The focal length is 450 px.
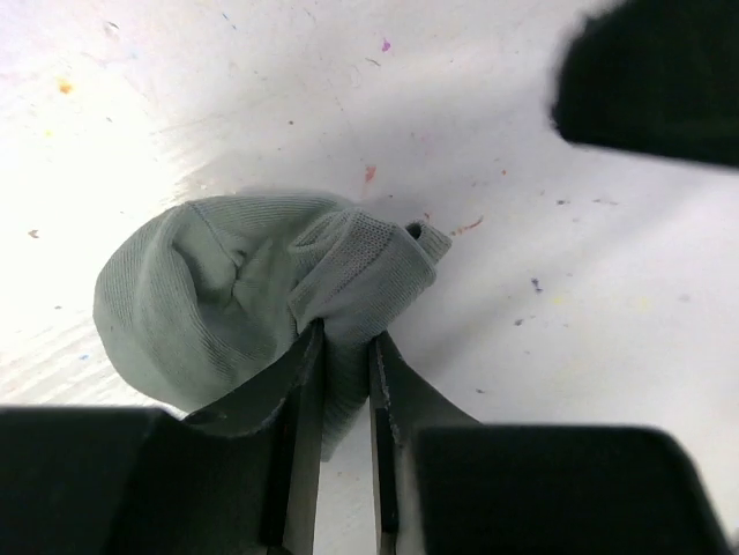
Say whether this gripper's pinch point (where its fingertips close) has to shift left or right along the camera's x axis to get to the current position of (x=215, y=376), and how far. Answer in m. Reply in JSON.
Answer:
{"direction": "left", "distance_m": 0.039}

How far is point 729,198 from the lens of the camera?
193 millimetres

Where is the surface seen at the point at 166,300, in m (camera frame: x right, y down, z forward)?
(-0.057, 0.006, 0.127)

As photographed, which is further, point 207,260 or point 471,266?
point 471,266

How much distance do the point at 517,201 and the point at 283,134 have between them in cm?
8.8

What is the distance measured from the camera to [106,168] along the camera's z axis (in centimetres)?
13.4

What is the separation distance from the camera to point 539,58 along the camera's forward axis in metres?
0.162

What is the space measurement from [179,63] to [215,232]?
5.2 cm

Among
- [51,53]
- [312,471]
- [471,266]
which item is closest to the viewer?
[312,471]

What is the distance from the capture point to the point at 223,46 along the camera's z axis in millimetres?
137

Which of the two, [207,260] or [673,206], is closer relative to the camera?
[207,260]

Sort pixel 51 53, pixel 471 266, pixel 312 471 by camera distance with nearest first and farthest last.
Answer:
pixel 312 471
pixel 51 53
pixel 471 266

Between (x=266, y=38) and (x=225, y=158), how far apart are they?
0.039 meters

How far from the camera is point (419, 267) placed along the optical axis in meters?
0.129

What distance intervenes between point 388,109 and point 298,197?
4.3cm

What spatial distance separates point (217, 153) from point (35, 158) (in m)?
0.051

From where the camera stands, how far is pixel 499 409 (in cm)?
18.2

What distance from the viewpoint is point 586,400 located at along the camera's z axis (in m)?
0.192

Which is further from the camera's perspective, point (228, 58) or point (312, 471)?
point (228, 58)

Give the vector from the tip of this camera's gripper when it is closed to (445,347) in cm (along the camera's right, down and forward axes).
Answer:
(3.5, 0.8, 2.2)

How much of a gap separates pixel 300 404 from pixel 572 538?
6.0cm

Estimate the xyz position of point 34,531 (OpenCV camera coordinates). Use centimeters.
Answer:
(-2.2, 1.6, 2.9)

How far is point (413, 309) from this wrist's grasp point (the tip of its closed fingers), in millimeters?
29

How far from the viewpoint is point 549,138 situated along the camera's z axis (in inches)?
6.61

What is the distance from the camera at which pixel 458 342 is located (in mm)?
173

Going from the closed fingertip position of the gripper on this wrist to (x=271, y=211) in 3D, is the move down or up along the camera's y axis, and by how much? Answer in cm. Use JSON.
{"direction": "up", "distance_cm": 4.0}

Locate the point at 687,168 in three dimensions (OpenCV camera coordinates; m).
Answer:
(0.133, -0.046, 0.185)
